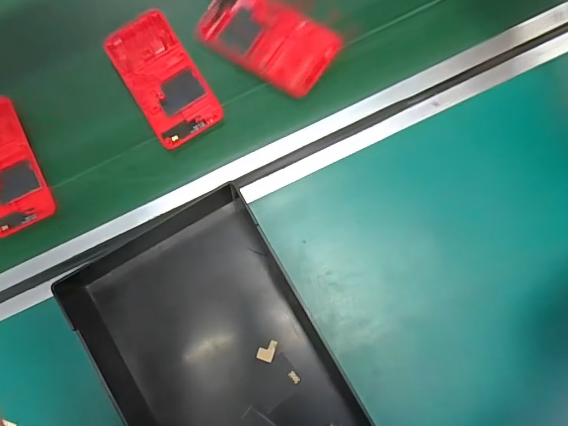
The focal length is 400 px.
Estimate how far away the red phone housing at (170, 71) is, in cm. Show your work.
Opposite edges: (129, 22), (199, 135)
Physical size ≈ 12.0 cm
Apparent size = sqrt((199 - 129)^2 + (135 - 22)^2) = 133 px
Distance from the camera = focal length * physical size / apparent size = 400 * 12.0 / 133 = 36.1 cm
